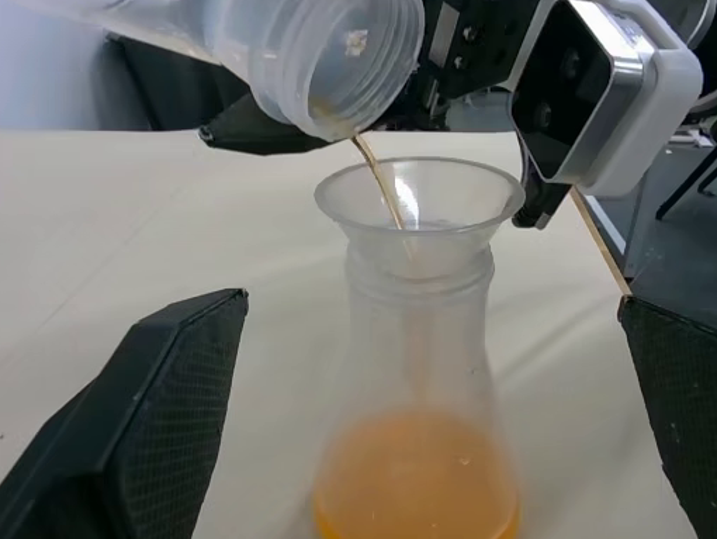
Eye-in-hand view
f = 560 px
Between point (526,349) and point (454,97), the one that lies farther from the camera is point (526,349).
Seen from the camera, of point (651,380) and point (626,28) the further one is point (626,28).
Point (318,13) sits 12.6 centimetres from the camera.
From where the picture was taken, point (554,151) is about 14.6 centimetres away.
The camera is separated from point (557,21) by 14.0 centimetres.
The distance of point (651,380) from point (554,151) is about 7.8 centimetres.
